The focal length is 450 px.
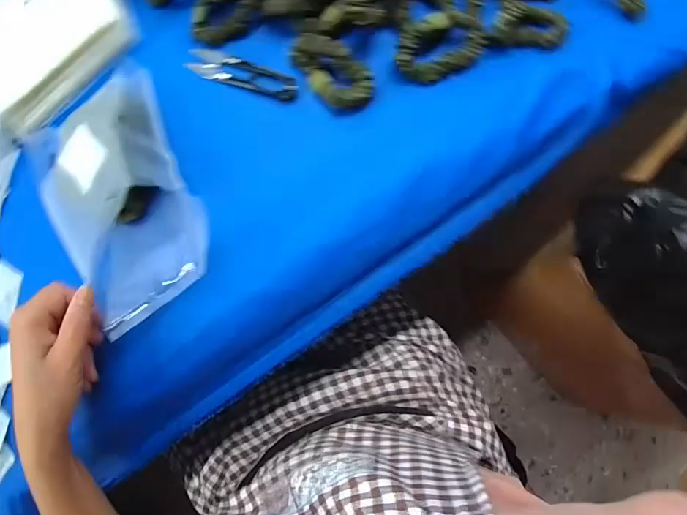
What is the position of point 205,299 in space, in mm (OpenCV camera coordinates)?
(-102, 31, 318)

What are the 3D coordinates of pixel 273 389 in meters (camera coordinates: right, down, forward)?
(-0.084, 0.145, 0.486)

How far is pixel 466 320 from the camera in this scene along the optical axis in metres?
1.16

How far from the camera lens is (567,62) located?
0.33m

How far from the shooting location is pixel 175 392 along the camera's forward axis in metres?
0.33

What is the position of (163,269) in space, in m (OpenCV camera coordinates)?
(-0.136, 0.011, 0.318)

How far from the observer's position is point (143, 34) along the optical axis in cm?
33.5

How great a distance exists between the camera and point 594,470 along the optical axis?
1.06m

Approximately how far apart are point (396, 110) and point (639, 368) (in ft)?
1.71

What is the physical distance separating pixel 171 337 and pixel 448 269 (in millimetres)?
932

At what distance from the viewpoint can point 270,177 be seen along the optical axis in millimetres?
315

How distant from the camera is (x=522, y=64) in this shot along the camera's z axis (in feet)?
1.10

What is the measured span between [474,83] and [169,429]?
377 mm

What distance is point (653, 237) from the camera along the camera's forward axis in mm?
370

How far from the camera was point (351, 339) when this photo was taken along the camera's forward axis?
1.711 ft
